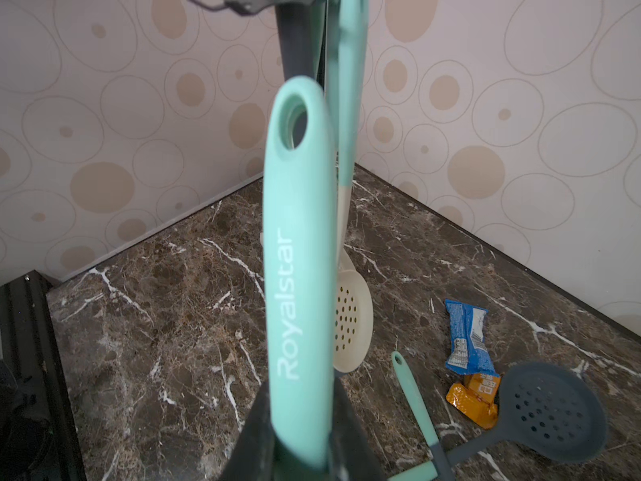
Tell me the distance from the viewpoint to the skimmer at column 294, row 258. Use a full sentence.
Measured from the camera, the skimmer at column 294, row 258 is 6.4 cm away.

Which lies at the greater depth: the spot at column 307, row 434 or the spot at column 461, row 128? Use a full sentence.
Of the spot at column 307, row 434 and the spot at column 461, row 128, the camera is farther from the spot at column 461, row 128.

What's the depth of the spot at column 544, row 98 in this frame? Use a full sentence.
The distance between the lens and the spot at column 544, row 98 is 43.5 cm.

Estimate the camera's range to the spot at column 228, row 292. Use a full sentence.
The depth of the spot at column 228, row 292 is 47.6 cm.

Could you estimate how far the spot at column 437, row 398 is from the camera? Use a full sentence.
The spot at column 437, row 398 sits 39.0 cm from the camera.

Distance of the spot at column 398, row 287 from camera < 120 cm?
yes

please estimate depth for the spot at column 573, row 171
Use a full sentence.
The depth of the spot at column 573, row 171 is 45.2 cm.

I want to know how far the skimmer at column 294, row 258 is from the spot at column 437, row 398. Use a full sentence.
Measured point to point, the skimmer at column 294, row 258 and the spot at column 437, row 398 are 41.9 cm apart.

